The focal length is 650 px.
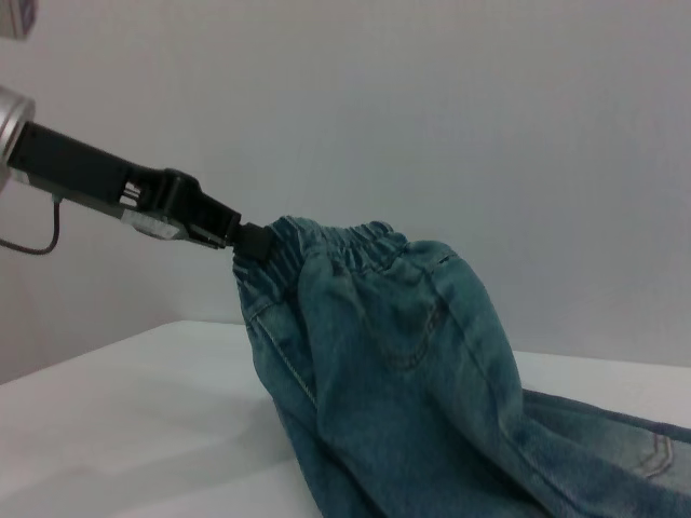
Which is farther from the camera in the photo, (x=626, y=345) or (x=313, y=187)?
(x=313, y=187)

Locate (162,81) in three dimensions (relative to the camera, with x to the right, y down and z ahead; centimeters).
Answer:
(-17.8, -16.8, 61.6)

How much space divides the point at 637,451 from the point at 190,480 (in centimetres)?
24.2

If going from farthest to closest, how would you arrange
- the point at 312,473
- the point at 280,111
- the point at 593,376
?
the point at 280,111, the point at 593,376, the point at 312,473

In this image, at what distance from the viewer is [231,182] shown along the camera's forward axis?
0.62 m

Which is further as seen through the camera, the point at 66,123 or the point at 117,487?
the point at 66,123

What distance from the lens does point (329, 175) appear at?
21.65 inches

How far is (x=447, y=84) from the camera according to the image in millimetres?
464

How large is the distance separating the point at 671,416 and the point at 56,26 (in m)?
0.65

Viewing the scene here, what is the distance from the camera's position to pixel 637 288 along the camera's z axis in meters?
0.44

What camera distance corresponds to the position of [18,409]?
0.53 meters

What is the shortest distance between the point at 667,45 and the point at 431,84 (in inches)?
6.08

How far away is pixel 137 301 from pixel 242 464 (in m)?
0.42

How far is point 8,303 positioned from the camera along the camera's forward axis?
878mm

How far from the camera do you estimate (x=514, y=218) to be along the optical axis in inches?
18.51

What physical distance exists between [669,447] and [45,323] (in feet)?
2.67

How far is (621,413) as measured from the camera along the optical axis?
1.238 feet

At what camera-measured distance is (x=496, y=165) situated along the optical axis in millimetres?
464

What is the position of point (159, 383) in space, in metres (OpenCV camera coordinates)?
(-0.158, 0.101, 0.538)

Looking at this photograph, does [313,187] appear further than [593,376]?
Yes

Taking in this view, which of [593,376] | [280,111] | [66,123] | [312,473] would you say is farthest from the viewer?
[66,123]

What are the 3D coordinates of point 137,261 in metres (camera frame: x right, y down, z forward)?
(-0.240, 0.001, 0.733)

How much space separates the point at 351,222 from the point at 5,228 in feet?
1.69
